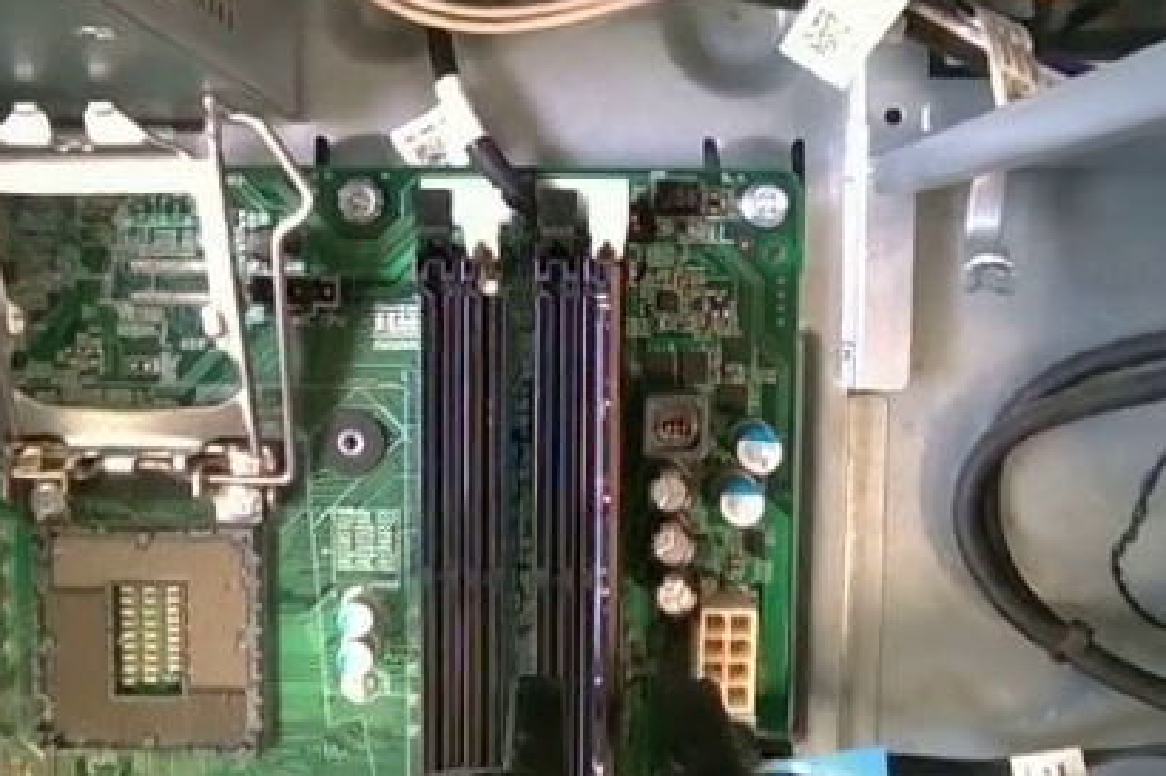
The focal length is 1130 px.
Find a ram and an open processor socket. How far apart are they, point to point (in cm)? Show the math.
Ram: at (595, 496), depth ≈ 19.4 cm
Open processor socket: at (143, 640), depth ≈ 20.6 cm
Offset across the image ≈ 8.7 cm
Depth offset = 20.6 − 19.4 = 1.2 cm
Total distance = √(offset across the image² + depth offset²) = √(8.7² + 1.2²) = 8.8 cm
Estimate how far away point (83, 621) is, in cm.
20.5
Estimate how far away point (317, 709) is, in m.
0.21
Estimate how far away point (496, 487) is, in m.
0.20
